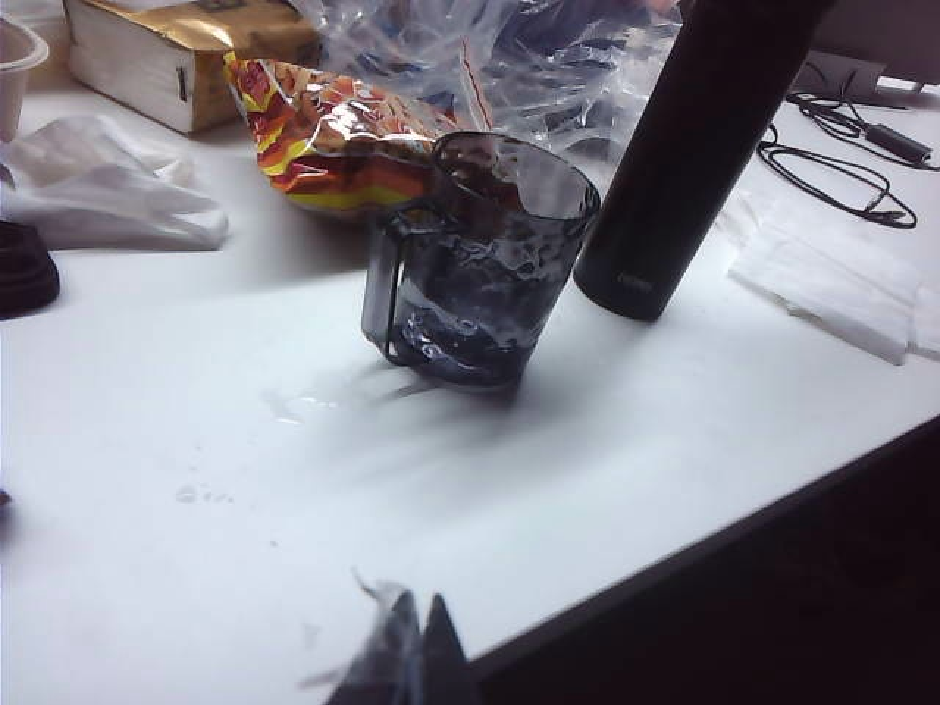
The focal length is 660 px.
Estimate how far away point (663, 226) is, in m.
0.381
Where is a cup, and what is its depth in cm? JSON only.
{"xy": [478, 265], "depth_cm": 27.3}
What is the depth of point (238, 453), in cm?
25.4
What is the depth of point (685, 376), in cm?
38.5
